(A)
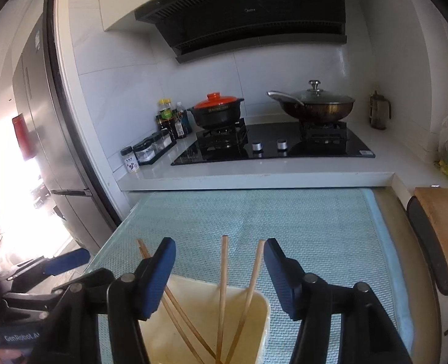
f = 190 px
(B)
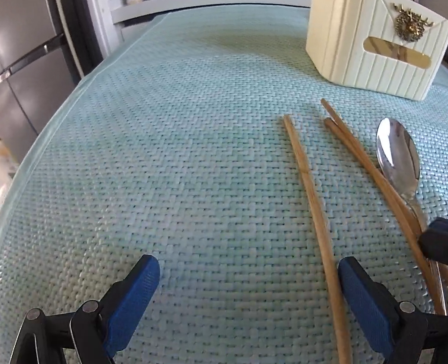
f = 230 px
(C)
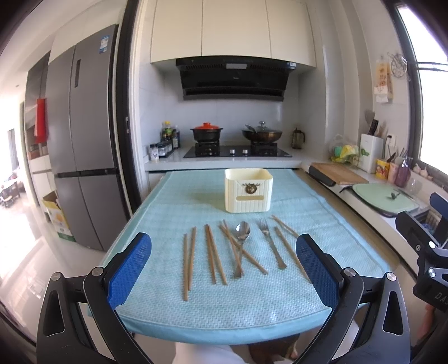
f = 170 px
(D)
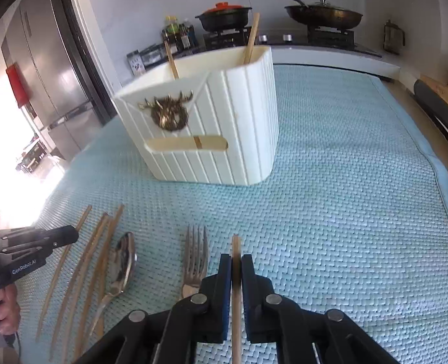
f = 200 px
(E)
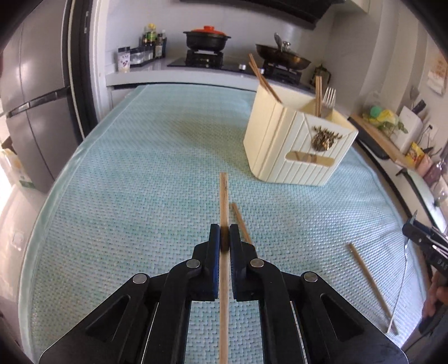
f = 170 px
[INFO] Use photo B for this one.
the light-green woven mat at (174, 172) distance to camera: 0.157m
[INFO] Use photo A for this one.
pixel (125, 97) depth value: 0.756m
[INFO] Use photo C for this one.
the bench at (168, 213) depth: 0.600m
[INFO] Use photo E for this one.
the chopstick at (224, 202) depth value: 0.142m
